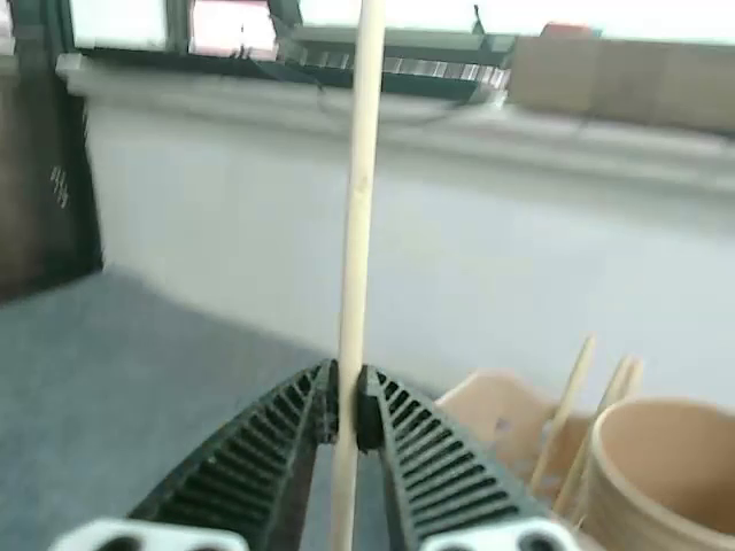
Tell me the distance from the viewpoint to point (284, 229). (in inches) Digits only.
21.2
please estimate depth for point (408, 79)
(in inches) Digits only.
15.7
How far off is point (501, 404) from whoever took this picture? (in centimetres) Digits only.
27.0
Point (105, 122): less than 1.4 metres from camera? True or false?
True
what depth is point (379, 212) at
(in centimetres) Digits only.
48.0
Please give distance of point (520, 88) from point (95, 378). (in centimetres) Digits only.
46.0
